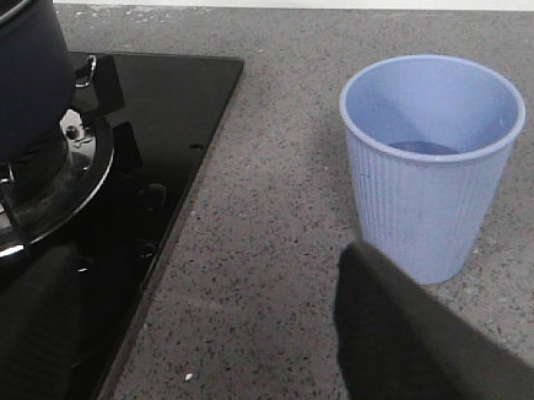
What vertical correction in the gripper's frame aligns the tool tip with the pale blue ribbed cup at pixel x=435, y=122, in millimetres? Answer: down 44 mm
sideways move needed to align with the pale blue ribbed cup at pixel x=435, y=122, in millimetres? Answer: right 119 mm
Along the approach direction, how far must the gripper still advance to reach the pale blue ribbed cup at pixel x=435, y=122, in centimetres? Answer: 21.1 cm
